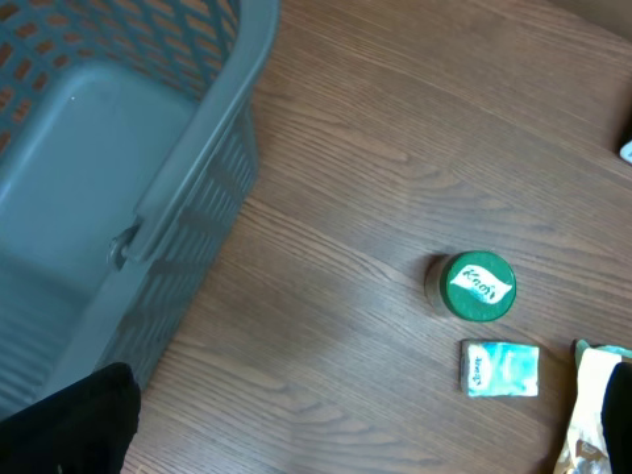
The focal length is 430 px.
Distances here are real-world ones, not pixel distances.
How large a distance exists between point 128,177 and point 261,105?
0.529ft

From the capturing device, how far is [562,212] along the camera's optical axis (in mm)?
466

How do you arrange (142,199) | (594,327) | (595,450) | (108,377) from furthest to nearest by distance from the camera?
(594,327) > (595,450) > (142,199) > (108,377)

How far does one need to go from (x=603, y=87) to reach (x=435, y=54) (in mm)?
206

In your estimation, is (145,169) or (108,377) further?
(145,169)

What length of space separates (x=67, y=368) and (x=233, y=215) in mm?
258

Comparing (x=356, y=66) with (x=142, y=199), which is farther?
(x=356, y=66)

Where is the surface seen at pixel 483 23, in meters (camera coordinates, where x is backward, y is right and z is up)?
(-0.495, 0.201, 0.256)

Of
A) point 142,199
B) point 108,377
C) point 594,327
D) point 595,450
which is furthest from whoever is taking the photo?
point 594,327

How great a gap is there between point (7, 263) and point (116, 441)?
0.45 meters

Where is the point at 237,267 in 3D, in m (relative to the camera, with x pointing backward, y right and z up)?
(-0.471, -0.083, -0.033)

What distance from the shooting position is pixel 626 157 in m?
0.46

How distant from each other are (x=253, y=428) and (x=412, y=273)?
0.772 ft

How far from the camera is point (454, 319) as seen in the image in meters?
0.46

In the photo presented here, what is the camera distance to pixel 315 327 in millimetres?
461

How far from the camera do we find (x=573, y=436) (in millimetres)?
421

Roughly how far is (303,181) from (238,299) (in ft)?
0.48

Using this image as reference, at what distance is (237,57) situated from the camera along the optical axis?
7.89 inches

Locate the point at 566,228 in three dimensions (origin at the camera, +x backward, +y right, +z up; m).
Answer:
(-0.464, 0.286, 0.010)

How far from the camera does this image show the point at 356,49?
0.50m

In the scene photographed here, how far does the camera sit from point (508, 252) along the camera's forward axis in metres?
0.46

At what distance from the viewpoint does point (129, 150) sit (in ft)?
1.52

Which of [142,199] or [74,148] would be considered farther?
[74,148]
